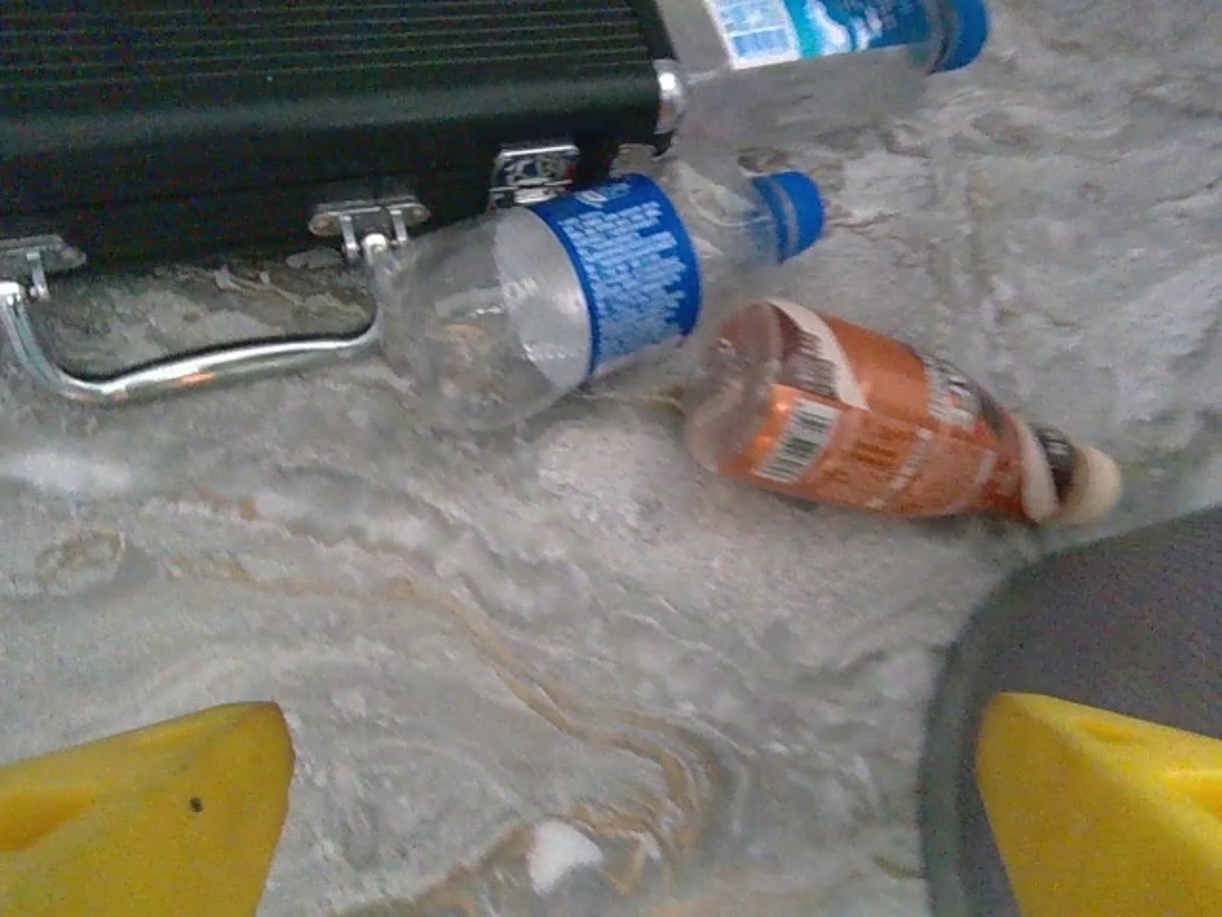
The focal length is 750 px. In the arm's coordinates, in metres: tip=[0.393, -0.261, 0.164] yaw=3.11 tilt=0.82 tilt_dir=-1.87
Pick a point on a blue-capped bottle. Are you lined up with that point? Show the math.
Blue-capped bottle: pixel (821, 29)
Spot straight below the gripper: (501, 728)
Error right in the image ~ 0.094 m
Error up in the image ~ 0.235 m
Image right, in the arm's axes = (cos(yaw), sin(yaw)) = (cos(3.11), sin(3.11)) = (-1.000, 0.032)
Image up, in the arm's axes = (-sin(yaw), cos(yaw)) = (-0.032, -1.000)
Move = error right * image right + error up * image up = 0.094 * (-1.000, 0.032) + 0.235 * (-0.032, -1.000) = (-0.102, -0.232) m
New position = tip + move = (0.393, -0.261) + (-0.102, -0.232) = (0.291, -0.493) m
Length of the move = sqrt((-0.102)**2 + (-0.232)**2) = 0.253 m
Lined up (within 0.02 m)? 0.253 >= 0.02, so no
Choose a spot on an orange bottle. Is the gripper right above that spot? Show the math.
Orange bottle: pixel (879, 423)
Spot straight below the gripper: (501, 728)
Error right in the image ~ 0.099 m
Error up in the image ~ 0.085 m
Image right, in the arm's axes = (cos(yaw), sin(yaw)) = (cos(3.11), sin(3.11)) = (-1.000, 0.032)
Image up, in the arm's axes = (-sin(yaw), cos(yaw)) = (-0.032, -1.000)
Move = error right * image right + error up * image up = 0.099 * (-1.000, 0.032) + 0.085 * (-0.032, -1.000) = (-0.102, -0.082) m
New position = tip + move = (0.393, -0.261) + (-0.102, -0.082) = (0.291, -0.343) m
Length of the move = sqrt((-0.102)**2 + (-0.082)**2) = 0.131 m
Lined up (within 0.02 m)? 0.131 >= 0.02, so no
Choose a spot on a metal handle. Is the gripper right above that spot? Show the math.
Metal handle: pixel (193, 365)
Spot straight below the gripper: (501, 728)
Error right in the image ~ -0.098 m
Error up in the image ~ 0.100 m
Image right, in the arm's axes = (cos(yaw), sin(yaw)) = (cos(3.11), sin(3.11)) = (-1.000, 0.032)
Image up, in the arm's axes = (-sin(yaw), cos(yaw)) = (-0.032, -1.000)
Move = error right * image right + error up * image up = -0.098 * (-1.000, 0.032) + 0.100 * (-0.032, -1.000) = (0.095, -0.103) m
New position = tip + move = (0.393, -0.261) + (0.095, -0.103) = (0.488, -0.364) m
Length of the move = sqrt(0.095**2 + (-0.103)**2) = 0.140 m
Lined up (within 0.02 m)? 0.140 >= 0.02, so no
